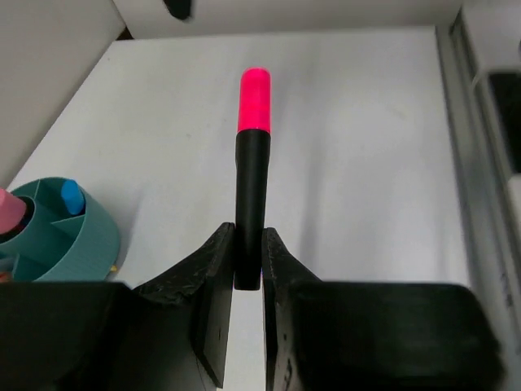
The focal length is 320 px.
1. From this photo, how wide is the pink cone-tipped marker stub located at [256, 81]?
15 mm
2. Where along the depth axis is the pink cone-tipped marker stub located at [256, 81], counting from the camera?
155 mm
